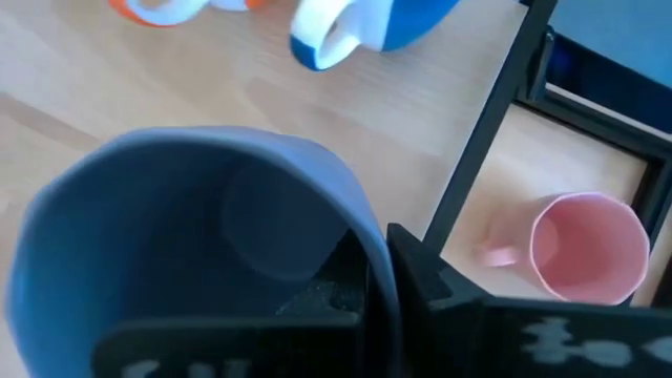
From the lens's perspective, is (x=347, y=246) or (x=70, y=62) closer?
(x=347, y=246)

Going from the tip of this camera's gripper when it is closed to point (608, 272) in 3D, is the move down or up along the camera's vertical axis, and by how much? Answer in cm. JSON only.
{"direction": "down", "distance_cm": 4.9}

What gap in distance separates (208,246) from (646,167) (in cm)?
42.6

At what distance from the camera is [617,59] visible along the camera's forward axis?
0.327 meters

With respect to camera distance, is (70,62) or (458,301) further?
(70,62)

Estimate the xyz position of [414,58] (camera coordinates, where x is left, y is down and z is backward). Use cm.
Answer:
(-5.0, -8.1, -21.2)

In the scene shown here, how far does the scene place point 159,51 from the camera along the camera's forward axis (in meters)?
0.216

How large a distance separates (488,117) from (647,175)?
0.946ft

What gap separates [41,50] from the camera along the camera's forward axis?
8.58 inches

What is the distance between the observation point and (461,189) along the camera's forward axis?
173mm

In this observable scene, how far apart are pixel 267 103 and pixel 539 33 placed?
15.2 centimetres

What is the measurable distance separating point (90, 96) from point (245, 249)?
0.157 m

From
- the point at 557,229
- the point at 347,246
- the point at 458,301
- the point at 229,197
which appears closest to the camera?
the point at 458,301

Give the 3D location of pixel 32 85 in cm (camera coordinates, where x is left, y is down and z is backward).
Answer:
(19.4, -6.6, -21.6)

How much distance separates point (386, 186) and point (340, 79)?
73mm

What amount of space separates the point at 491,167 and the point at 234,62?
272 mm

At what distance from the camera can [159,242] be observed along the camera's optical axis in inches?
4.83

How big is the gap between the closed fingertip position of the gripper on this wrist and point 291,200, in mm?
51

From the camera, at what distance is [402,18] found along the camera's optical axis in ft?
0.503

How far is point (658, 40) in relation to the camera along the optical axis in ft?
1.079

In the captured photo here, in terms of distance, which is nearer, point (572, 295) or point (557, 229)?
point (572, 295)

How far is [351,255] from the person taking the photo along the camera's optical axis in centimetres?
8.4

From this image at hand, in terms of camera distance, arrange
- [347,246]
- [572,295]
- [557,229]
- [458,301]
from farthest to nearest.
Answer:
[557,229], [572,295], [347,246], [458,301]

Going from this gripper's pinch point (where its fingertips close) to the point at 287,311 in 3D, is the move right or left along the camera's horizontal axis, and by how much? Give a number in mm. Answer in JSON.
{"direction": "left", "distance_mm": 19}

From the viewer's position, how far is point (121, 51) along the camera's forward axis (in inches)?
8.53

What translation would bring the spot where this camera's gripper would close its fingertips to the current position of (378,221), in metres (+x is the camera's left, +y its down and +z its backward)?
(-0.016, 0.001, -0.094)

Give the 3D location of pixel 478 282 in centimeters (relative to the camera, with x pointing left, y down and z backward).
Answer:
(-14.7, 9.6, -34.4)
